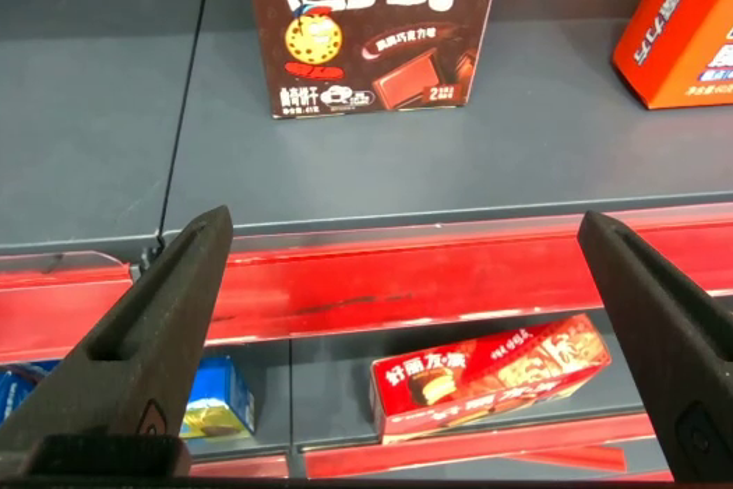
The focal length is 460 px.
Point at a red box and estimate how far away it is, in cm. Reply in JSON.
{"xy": [492, 377], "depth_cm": 45.3}
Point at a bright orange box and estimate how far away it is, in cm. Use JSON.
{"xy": [728, 42], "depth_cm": 19.2}
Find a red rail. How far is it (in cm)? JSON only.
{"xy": [419, 278], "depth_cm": 18.6}
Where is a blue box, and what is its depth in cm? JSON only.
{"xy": [211, 397], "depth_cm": 42.6}
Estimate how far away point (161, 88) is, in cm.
22.1
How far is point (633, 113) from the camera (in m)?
0.217
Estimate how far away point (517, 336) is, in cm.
47.4
